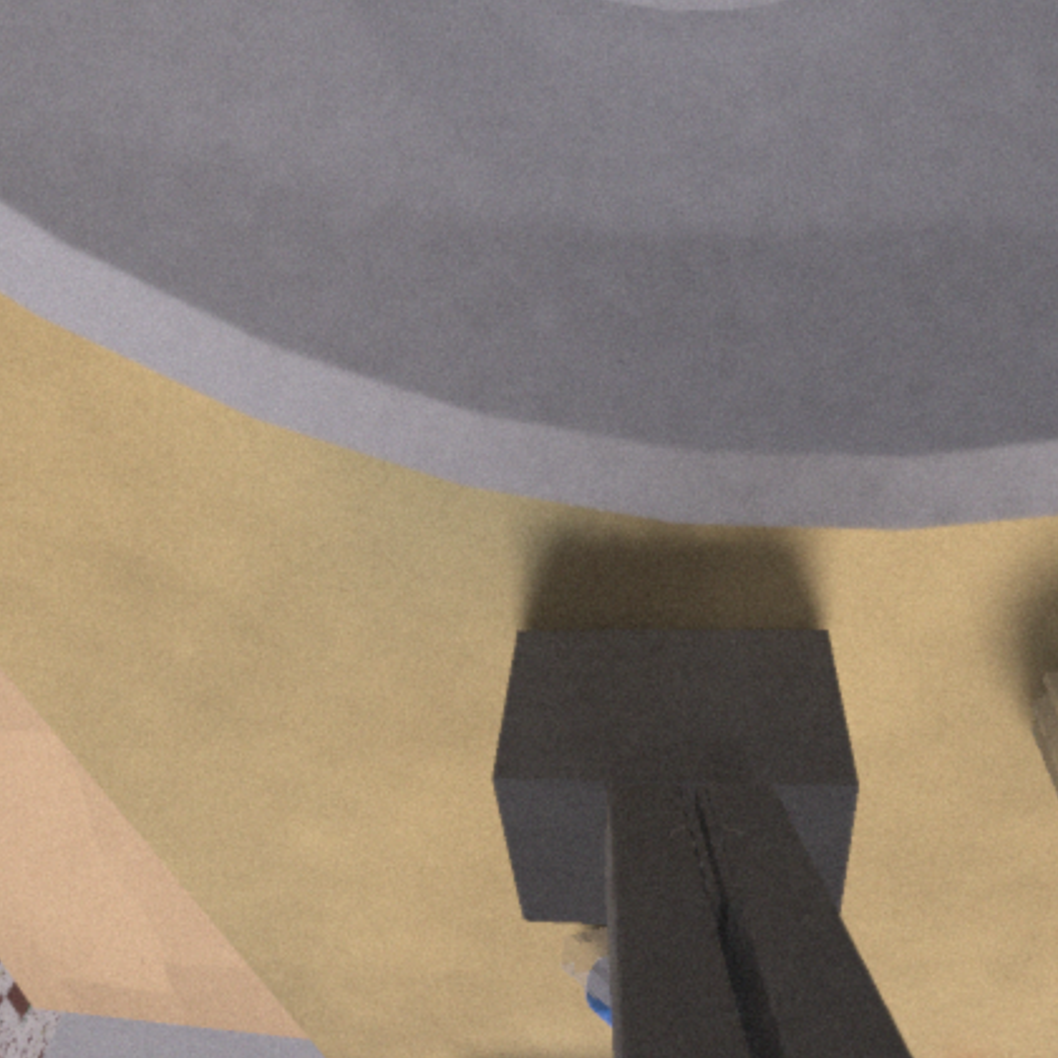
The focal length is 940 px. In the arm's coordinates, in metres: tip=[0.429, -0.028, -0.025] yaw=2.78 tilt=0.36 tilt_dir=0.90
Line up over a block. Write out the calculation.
Block: at (663, 731)
Going straight down, the gripper lands at: (681, 577)
Offset right in the picture ~ -0.001 m
Offset up in the picture ~ -0.010 m
Picture right, in the arm's axes = (cos(yaw), sin(yaw)) = (cos(2.78), sin(2.78)) = (-0.935, 0.354)
Picture up, in the arm's axes = (-sin(yaw), cos(yaw)) = (-0.354, -0.935)
Move = offset right * picture right + offset up * picture up = -0.001 * (-0.935, 0.354) + (-0.010) * (-0.354, -0.935) = (0.004, 0.009) m
Goal = tip + move = (0.429, -0.028) + (0.004, 0.009) = (0.433, -0.019) m
Distance to move = sqrt(0.004**2 + 0.009**2) = 0.010 m
Lined up before moving (within 0.02 m)? 0.010 < 0.02, so yes
